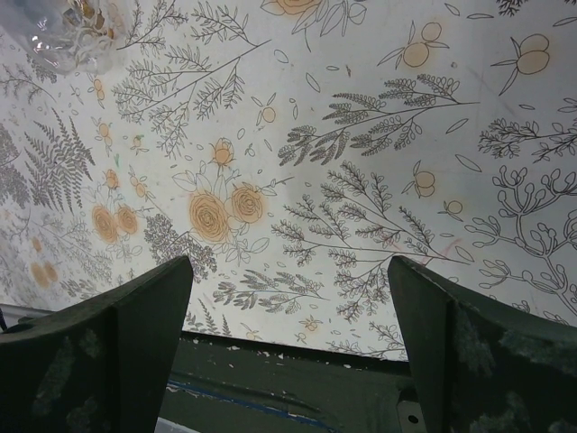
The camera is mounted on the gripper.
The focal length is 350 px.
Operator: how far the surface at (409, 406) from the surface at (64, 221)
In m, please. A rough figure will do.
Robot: 0.39 m
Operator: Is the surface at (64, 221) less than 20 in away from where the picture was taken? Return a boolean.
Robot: True
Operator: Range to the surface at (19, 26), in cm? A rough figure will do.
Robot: 22 cm
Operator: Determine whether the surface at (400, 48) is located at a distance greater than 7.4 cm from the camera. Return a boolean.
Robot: True
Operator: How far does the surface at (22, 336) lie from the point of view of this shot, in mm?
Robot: 66 mm
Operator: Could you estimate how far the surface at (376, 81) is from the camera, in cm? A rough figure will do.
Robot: 18 cm
